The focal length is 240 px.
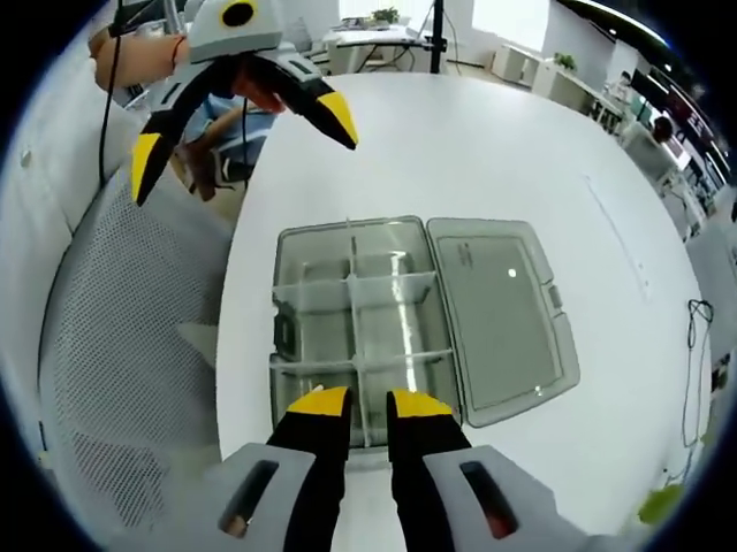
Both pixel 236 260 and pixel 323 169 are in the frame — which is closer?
pixel 236 260

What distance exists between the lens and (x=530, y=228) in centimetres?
19.9

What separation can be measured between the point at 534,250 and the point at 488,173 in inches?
5.95

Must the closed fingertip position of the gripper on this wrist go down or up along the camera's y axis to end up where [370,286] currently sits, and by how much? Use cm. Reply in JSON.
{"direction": "up", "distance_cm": 5.8}

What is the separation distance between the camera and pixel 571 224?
0.798 ft

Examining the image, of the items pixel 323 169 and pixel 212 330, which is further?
pixel 323 169

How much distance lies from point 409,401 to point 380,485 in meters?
0.116

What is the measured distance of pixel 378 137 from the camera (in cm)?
32.3

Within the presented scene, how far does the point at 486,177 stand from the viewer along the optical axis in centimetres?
27.8

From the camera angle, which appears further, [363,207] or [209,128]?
[209,128]

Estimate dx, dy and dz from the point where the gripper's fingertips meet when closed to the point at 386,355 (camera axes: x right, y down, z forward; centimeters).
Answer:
(1.0, -0.3, 6.0)

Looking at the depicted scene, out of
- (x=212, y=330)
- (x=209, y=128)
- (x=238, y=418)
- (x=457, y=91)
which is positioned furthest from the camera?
(x=209, y=128)

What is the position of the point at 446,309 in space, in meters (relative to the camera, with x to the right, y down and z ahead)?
(0.052, 0.019, 0.159)

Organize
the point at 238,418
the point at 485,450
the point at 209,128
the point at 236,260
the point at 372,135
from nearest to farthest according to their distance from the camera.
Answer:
the point at 485,450
the point at 238,418
the point at 236,260
the point at 372,135
the point at 209,128

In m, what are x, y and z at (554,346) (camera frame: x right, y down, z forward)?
(0.156, 0.055, 0.157)

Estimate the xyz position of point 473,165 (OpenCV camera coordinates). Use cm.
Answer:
(14.6, -16.3, 29.1)

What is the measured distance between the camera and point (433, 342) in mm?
178

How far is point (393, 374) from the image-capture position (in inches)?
7.06

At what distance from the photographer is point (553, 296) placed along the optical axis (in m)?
0.172

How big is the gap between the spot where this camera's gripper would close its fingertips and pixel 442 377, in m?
0.056

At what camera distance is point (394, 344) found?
0.190m

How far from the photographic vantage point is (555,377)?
0.472 ft

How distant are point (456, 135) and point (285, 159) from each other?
273mm

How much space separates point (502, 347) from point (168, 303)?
11.58 inches

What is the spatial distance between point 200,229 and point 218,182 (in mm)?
937

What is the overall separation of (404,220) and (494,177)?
193 millimetres

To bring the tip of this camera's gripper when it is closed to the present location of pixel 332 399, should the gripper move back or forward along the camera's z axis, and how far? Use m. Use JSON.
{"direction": "back", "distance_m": 0.029}
